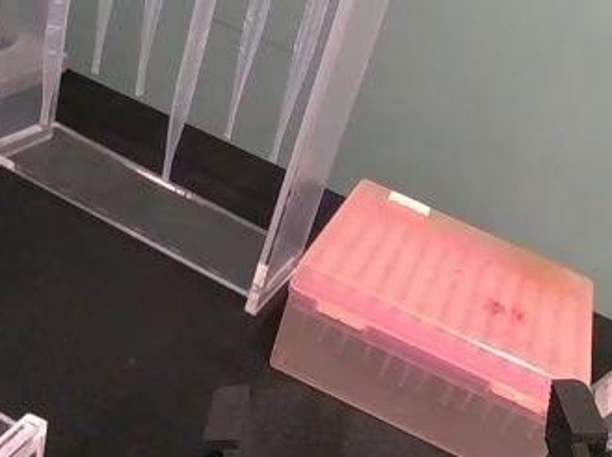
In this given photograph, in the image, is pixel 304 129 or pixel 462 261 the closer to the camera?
pixel 304 129

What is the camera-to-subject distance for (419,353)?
27.6cm

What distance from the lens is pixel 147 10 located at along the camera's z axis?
0.996ft

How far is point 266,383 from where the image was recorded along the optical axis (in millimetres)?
296

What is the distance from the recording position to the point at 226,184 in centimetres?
40.5

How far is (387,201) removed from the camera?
332 mm

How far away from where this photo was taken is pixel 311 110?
279 millimetres

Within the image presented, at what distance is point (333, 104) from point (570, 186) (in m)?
0.493

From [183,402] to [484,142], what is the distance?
1.694ft

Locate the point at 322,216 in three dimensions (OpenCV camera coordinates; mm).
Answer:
(10, -7, 417)

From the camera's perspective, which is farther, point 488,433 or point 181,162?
point 181,162

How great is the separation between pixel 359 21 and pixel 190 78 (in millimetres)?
82

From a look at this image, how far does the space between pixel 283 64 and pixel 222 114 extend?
4.58 inches

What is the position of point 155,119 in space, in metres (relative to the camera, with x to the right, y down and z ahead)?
(-0.088, -0.065, 0.434)

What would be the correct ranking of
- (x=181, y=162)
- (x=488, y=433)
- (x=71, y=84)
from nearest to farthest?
1. (x=488, y=433)
2. (x=181, y=162)
3. (x=71, y=84)

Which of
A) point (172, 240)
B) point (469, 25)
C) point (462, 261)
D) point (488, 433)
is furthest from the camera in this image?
point (469, 25)

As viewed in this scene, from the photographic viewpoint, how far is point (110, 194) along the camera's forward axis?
359mm

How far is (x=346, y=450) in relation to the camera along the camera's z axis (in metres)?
0.280

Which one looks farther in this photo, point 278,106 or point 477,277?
point 278,106

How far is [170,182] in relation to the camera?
0.377 m

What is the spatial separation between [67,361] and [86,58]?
0.642 meters

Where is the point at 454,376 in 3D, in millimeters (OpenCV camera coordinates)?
(56, 55, 274)

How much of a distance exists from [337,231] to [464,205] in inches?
19.13
